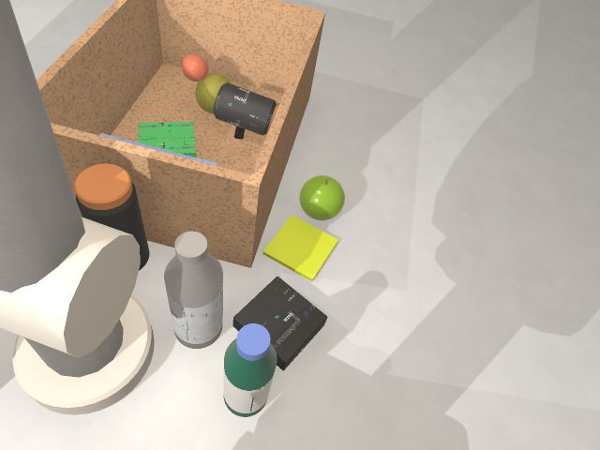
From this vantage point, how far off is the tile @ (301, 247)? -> ~66.2 cm
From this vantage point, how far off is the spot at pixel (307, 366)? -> ~56.5 cm
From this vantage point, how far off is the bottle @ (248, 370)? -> ~42.3 cm
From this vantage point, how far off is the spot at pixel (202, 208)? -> ~55.7 cm
